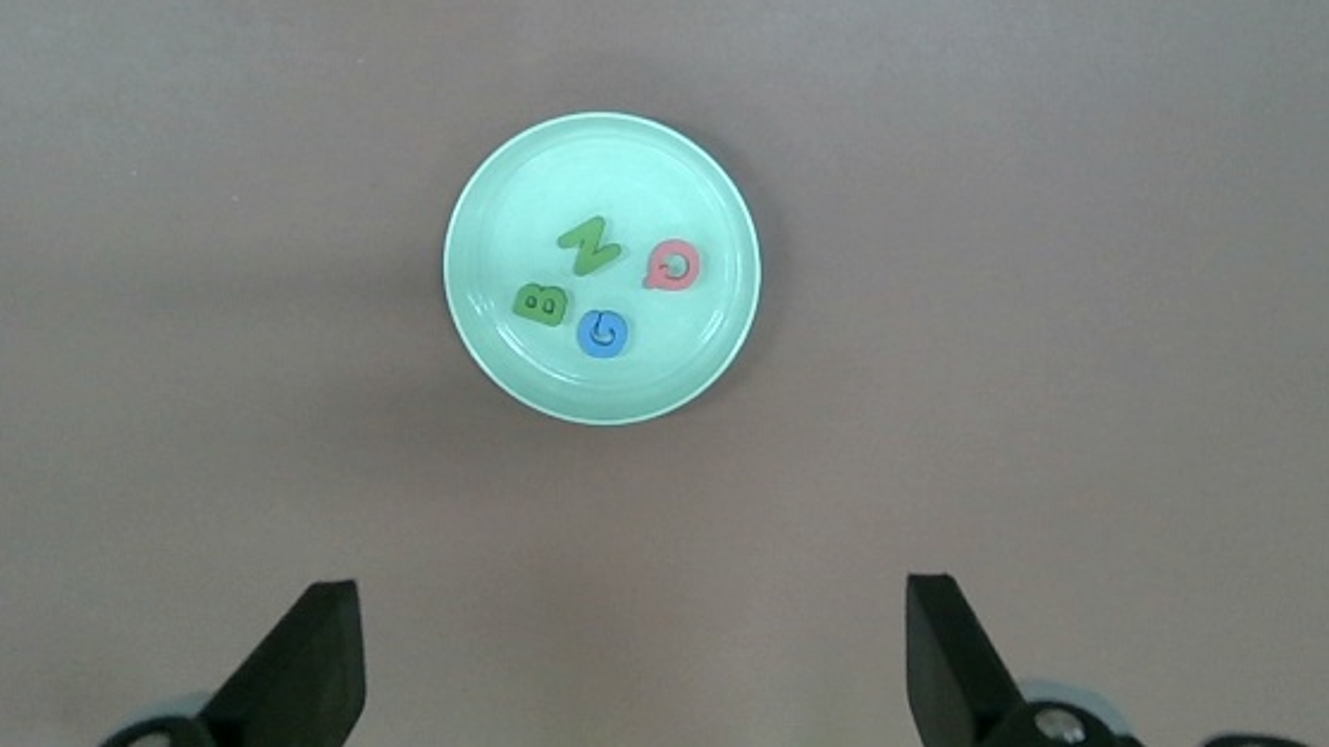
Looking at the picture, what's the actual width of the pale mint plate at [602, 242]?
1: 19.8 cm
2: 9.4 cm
1
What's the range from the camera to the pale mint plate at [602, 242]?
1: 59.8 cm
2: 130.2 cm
1
